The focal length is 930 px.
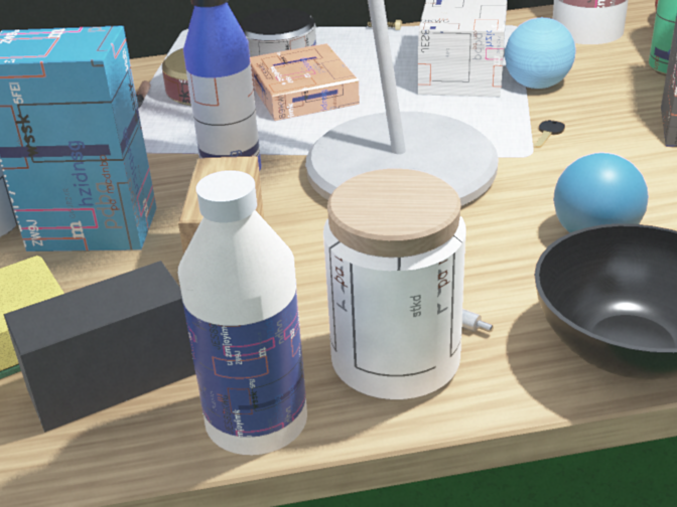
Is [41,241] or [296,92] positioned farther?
[296,92]

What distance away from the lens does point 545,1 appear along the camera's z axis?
142.2 cm

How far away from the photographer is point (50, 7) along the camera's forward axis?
1.277 metres

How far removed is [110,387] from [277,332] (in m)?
0.137

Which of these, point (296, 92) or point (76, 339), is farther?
point (296, 92)

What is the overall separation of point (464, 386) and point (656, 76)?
1.607ft

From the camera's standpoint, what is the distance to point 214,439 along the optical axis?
1.827 feet

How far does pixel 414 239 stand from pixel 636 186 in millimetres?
236

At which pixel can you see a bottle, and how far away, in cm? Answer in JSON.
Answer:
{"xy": [243, 321], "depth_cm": 49.1}

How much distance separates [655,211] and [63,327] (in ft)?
1.504

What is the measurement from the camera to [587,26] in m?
0.996

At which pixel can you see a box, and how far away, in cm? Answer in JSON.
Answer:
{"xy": [69, 137], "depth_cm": 67.2}

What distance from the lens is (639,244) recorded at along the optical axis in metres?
0.640

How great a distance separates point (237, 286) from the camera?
482mm

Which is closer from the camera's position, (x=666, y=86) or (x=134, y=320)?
(x=134, y=320)

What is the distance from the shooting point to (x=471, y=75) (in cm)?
90.5

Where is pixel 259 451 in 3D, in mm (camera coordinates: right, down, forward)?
(-46, 116, 548)

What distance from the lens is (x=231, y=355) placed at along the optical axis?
50.5 centimetres

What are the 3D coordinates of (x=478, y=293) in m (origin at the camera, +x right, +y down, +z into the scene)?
(0.099, 0.028, 0.666)
